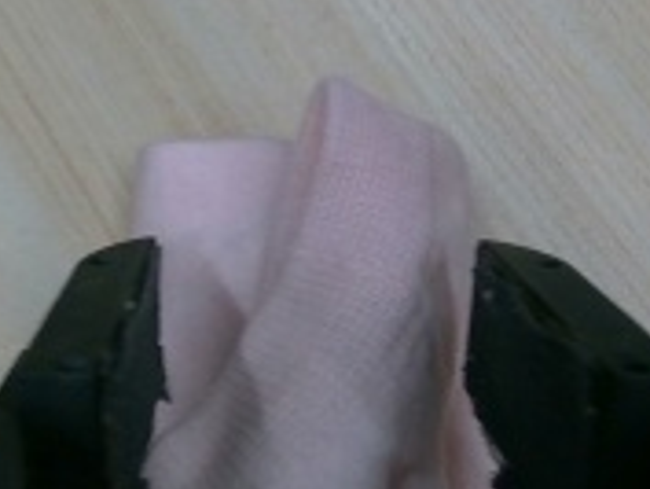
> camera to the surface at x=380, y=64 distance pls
5.6 inches
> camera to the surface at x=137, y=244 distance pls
3.8 inches
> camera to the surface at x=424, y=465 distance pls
4.1 inches
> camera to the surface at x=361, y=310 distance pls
4.1 inches
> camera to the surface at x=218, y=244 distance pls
4.8 inches
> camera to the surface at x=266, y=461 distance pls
4.2 inches
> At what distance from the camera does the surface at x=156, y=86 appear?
5.5 inches
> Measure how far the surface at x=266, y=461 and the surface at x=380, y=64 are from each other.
2.9 inches
